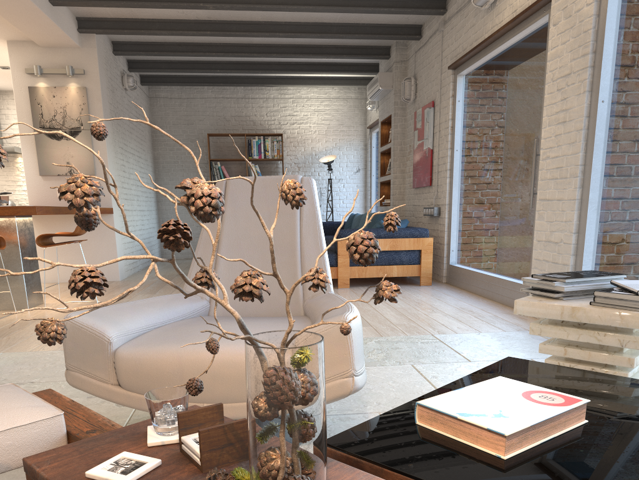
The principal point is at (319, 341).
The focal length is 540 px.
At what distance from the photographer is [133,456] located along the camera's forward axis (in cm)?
103

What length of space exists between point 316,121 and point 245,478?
10065 millimetres

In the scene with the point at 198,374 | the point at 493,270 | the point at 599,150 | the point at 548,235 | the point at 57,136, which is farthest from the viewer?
the point at 57,136

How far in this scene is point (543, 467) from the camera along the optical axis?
108 centimetres

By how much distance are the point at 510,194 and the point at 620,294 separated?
10.6ft

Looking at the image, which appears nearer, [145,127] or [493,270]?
[493,270]

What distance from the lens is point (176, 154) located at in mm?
9884

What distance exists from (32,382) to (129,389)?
4.43ft

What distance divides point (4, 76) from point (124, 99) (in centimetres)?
189

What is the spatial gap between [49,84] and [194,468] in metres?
7.00

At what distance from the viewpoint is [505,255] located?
4.94 metres

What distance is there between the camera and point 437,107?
6262 mm

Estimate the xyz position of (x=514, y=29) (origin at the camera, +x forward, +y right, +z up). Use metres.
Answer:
(4.46, 1.60, 2.56)

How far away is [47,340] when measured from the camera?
0.60 m

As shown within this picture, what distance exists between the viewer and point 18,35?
20.1 ft

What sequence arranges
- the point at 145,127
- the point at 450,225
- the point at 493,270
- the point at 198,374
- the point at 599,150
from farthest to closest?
the point at 145,127 > the point at 450,225 > the point at 493,270 > the point at 599,150 > the point at 198,374

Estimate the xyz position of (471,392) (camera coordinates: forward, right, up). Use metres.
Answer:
(1.35, 0.38, -0.13)

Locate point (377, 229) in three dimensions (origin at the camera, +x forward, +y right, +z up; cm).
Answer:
(599, 64, 124)

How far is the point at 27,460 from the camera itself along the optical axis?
3.44 ft

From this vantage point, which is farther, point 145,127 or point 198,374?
point 145,127

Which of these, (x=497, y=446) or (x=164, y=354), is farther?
(x=164, y=354)

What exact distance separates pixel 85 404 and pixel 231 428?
1.75m

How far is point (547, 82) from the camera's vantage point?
3938mm
